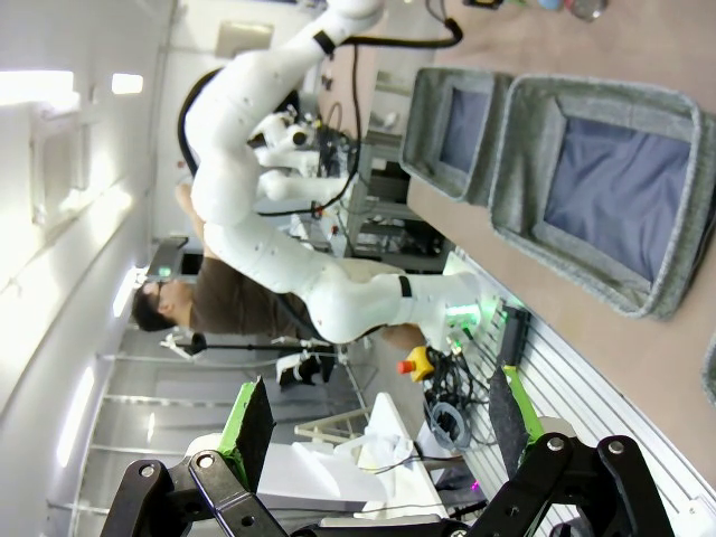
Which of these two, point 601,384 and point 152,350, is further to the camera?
point 152,350

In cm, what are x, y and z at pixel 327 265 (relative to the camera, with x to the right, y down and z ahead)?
(-5.7, -2.7, 83.1)

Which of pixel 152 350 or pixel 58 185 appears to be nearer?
pixel 58 185

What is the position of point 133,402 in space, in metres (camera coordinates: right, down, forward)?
(-2.094, 1.161, 3.374)

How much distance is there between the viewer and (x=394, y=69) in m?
1.705

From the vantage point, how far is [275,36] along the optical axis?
16.747ft

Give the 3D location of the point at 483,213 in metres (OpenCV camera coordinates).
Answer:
(0.226, -0.116, 0.694)

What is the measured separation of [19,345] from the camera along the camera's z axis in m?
1.775

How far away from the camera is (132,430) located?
10.165ft

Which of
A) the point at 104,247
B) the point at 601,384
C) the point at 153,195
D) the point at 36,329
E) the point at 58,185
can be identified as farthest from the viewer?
the point at 153,195

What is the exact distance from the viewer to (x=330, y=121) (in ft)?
7.356

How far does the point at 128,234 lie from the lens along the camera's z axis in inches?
164.52

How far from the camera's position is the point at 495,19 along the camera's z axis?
0.628 metres

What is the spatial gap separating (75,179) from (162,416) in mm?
2218

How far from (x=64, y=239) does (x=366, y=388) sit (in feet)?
9.025

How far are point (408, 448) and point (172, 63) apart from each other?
5.791 m

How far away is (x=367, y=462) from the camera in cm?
112.2

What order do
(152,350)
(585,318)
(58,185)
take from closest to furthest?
1. (585,318)
2. (58,185)
3. (152,350)

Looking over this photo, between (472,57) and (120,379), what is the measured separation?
13.255 ft

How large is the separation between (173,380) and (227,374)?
569 mm

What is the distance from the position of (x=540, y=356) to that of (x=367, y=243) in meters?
1.589

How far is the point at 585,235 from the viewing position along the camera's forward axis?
46.5cm

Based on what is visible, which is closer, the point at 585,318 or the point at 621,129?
the point at 621,129
